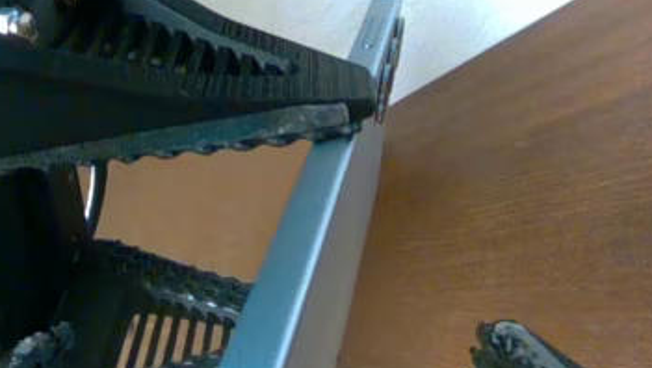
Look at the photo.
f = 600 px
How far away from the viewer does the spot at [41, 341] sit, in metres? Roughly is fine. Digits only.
0.09
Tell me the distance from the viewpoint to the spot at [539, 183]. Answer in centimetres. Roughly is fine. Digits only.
51
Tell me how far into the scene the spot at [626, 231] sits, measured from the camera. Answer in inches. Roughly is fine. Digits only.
16
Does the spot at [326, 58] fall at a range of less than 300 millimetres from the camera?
Yes
